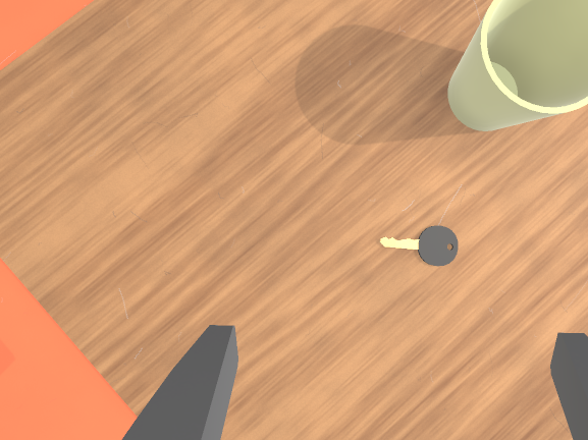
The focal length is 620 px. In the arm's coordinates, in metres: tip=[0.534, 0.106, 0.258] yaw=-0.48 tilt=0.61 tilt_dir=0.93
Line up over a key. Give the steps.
Key: at (429, 244)
Where the gripper would land if lowered vertically: (335, 287)
Error right in the picture ≈ 0.057 m
Error up in the picture ≈ 0.026 m
Picture right, in the arm's axes = (cos(yaw), sin(yaw)) = (cos(-0.48), sin(-0.48)) = (0.887, -0.462)
Picture up, in the arm's axes = (-sin(yaw), cos(yaw)) = (0.462, 0.887)
Move = error right * picture right + error up * picture up = 0.057 * (0.887, -0.462) + 0.026 * (0.462, 0.887) = (0.063, -0.003) m
New position = tip + move = (0.534, 0.106) + (0.063, -0.003) = (0.597, 0.103) m
Length of the move = sqrt(0.063^2 + (-0.003)^2) = 0.063 m
Lined up before the move (within 0.02 m)? 0.063 >= 0.02, so no
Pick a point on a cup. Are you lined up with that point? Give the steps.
Cup: at (534, 55)
Where the gripper would land if lowered vertically: (335, 287)
Error right in the picture ≈ 0.112 m
Error up in the picture ≈ 0.138 m
Picture right, in the arm's axes = (cos(yaw), sin(yaw)) = (cos(-0.48), sin(-0.48)) = (0.887, -0.462)
Picture up, in the arm's axes = (-sin(yaw), cos(yaw)) = (0.462, 0.887)
Move = error right * picture right + error up * picture up = 0.112 * (0.887, -0.462) + 0.138 * (0.462, 0.887) = (0.163, 0.071) m
New position = tip + move = (0.534, 0.106) + (0.163, 0.071) = (0.697, 0.177) m
Length of the move = sqrt(0.163^2 + 0.071^2) = 0.178 m
Lined up (within 0.02 m)? 0.178 >= 0.02, so no
